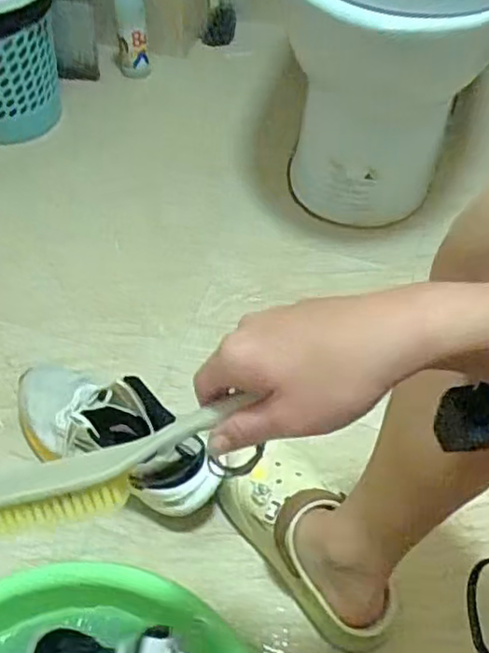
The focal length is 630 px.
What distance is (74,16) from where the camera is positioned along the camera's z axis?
3.737 feet

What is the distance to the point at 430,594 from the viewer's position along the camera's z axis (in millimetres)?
688

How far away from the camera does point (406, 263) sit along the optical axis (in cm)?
101.3

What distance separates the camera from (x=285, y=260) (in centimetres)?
100.8

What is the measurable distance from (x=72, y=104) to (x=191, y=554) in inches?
38.38

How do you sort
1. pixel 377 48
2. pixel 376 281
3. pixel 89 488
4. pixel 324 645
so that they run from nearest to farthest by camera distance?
pixel 89 488 → pixel 324 645 → pixel 377 48 → pixel 376 281

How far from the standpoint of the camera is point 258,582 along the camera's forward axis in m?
0.684

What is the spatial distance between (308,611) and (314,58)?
0.666m

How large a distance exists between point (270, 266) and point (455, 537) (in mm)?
481

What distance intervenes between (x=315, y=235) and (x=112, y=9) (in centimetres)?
58.8

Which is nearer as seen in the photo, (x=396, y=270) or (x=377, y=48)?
(x=377, y=48)

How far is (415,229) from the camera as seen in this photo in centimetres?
101.9

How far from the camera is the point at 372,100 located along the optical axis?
2.838ft

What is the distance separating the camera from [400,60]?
29.79 inches

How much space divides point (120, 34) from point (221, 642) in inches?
42.47

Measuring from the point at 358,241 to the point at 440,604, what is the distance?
552mm

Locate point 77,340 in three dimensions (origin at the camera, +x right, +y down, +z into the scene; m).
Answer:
(-0.236, 0.020, 0.878)

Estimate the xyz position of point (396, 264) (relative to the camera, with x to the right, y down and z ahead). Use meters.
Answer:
(0.244, -0.100, 1.014)

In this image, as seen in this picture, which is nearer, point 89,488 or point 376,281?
point 89,488

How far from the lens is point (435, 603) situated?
68.3cm

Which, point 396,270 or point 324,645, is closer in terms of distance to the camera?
point 324,645

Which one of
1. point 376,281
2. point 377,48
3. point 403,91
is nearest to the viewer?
point 377,48

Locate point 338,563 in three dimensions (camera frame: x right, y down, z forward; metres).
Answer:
(0.091, 0.231, 0.615)
